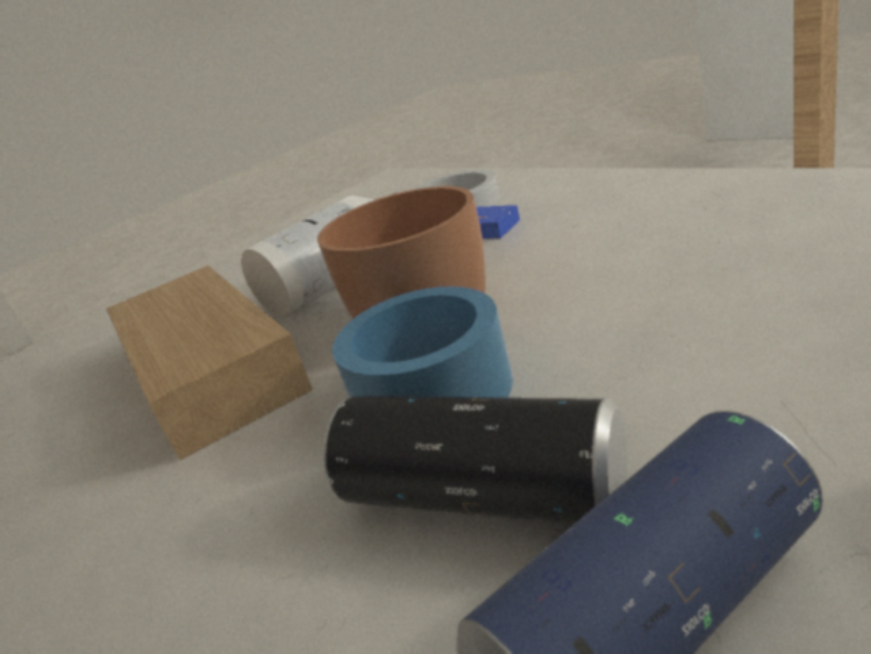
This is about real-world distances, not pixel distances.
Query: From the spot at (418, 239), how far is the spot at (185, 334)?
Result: 18.4 centimetres
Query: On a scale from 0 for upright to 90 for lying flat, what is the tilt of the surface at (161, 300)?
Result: 90°
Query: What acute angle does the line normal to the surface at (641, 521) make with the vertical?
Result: 5°
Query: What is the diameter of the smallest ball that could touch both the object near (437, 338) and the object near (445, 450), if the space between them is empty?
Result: 0.7 centimetres
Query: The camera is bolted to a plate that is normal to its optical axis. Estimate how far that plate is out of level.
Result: 63°
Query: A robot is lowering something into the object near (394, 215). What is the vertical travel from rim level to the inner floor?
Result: 7.4 centimetres
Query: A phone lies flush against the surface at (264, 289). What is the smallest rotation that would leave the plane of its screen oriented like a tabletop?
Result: 90°
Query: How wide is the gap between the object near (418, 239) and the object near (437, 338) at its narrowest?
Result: 0.9 centimetres
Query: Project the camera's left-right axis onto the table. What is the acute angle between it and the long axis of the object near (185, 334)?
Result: 58°
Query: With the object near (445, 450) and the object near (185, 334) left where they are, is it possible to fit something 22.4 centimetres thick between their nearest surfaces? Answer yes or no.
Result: no
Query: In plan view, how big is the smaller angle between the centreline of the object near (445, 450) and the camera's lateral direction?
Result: 21°
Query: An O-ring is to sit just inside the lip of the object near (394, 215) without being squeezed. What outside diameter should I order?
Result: 10.7 centimetres
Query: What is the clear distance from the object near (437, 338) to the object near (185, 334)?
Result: 4.2 centimetres
